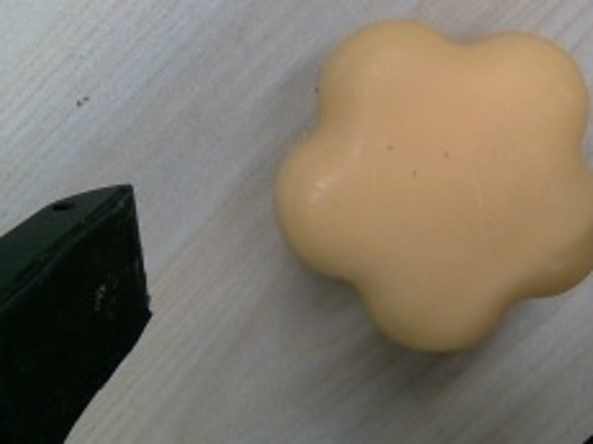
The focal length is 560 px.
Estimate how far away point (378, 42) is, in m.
0.101
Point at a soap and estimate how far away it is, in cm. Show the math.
Location: (442, 180)
Edges: (442, 34), (442, 350)
Apparent span = 350 - 34 = 316 px
Actual span ≈ 5.9 cm
Depth = focal length * actual span / apparent span = 560 * 5.9 / 316 = 10.5 cm
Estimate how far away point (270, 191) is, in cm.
13.4
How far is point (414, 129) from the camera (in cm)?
9.9
